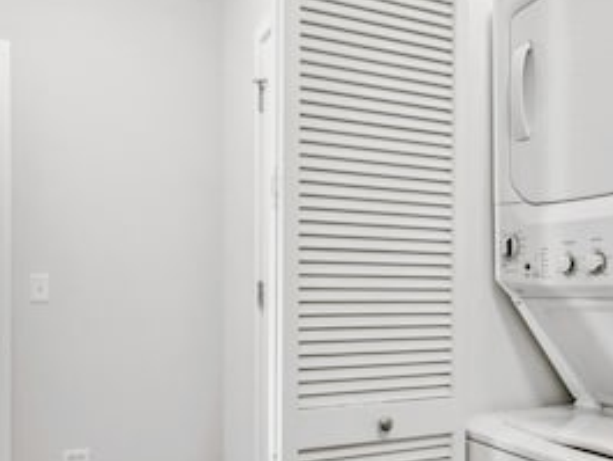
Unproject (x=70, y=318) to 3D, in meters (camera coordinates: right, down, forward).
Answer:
(-1.14, 0.44, 2.78)

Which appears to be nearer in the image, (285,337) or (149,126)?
(285,337)

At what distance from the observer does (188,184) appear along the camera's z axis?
3070 mm

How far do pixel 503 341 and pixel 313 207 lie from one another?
68 centimetres

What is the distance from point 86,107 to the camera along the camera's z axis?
9.49ft

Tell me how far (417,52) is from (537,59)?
0.29 meters

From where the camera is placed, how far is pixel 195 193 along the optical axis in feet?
10.1

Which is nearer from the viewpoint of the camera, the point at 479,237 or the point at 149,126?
the point at 479,237

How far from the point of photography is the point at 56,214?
9.19ft

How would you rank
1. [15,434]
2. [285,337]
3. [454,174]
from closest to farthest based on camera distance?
[285,337] → [454,174] → [15,434]

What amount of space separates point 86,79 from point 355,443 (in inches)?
92.7

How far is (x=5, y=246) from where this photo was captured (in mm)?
2661

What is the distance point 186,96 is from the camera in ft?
10.1

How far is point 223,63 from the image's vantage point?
3171 mm

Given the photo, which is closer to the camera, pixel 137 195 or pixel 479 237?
pixel 479 237

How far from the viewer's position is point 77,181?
2848 mm

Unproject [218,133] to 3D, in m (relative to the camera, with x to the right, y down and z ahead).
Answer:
(-0.46, -0.49, 3.15)

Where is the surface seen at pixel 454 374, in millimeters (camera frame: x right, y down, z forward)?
(349, 344, 1345)

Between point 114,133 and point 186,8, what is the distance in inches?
29.9

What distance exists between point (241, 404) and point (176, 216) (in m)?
1.02

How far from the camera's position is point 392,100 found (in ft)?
4.40

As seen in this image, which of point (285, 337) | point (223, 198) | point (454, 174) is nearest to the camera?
point (285, 337)

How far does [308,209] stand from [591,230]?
0.59 metres
